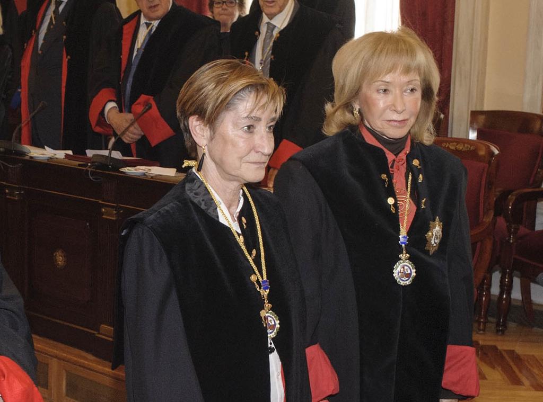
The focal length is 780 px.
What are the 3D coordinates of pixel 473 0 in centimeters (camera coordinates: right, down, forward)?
(151, -150, 584)

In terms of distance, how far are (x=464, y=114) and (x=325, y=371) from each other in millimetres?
4276

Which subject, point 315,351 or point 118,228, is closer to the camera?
point 315,351

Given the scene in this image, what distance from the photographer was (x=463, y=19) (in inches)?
232

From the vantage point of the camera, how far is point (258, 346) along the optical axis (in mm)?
1826

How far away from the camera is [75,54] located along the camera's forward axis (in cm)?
534

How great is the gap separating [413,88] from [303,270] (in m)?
0.61

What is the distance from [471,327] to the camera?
232cm

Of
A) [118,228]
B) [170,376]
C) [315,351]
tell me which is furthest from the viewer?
[118,228]

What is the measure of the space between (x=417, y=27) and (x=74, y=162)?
3.06 m

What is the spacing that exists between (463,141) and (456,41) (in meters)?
1.86

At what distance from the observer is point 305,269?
7.04ft

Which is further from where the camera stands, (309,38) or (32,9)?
(32,9)

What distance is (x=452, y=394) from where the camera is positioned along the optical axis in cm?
234

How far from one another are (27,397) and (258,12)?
364 cm

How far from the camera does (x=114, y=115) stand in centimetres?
479

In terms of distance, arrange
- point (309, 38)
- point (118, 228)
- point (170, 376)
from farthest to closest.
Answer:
point (309, 38), point (118, 228), point (170, 376)

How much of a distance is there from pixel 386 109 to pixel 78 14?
3.64 m

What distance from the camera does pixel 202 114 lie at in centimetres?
184

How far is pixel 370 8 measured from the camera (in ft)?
20.8

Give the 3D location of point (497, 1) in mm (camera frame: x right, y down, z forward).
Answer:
(1695, -1494, 5855)

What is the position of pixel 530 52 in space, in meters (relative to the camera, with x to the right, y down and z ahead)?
(1.89, -1.09, 5.69)

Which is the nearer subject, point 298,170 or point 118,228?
point 298,170
